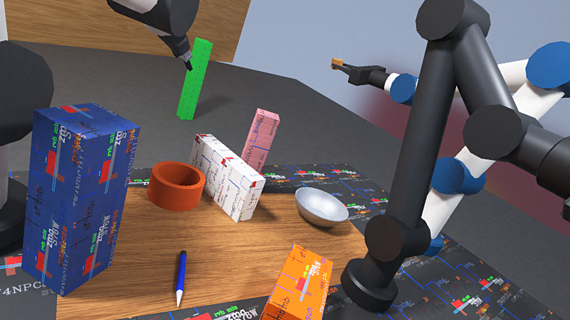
- Which sits in front relative to the camera, the box seen at (226, 177) or the bowl seen at (320, 207)?
- the box
- What distance is the point at (276, 268) from the camera at in cm? Say it as you would aloud.
- fifty-six centimetres
- Is it more than 30 centimetres from the camera to the point at (250, 164)? (Y/N)
- Y
- Distance from camera: which is greater, the point at (436, 110) or the point at (286, 233)?
- the point at (286, 233)
- closer to camera: the point at (55, 296) or the point at (480, 23)?
- the point at (55, 296)
